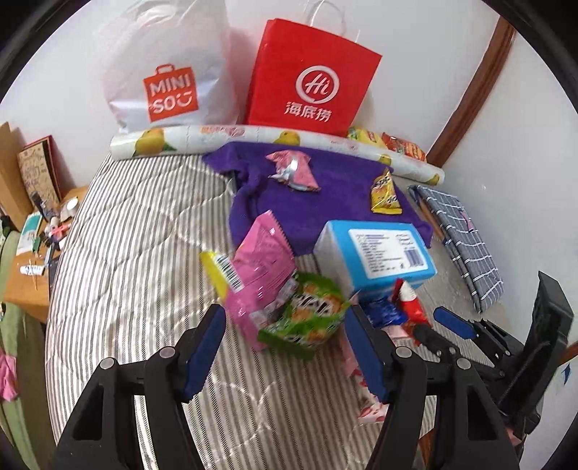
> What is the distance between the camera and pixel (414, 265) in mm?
248
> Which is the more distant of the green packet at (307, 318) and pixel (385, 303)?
pixel (385, 303)
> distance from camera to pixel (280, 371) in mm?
195
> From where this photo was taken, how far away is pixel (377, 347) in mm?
77
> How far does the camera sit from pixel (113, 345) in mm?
158
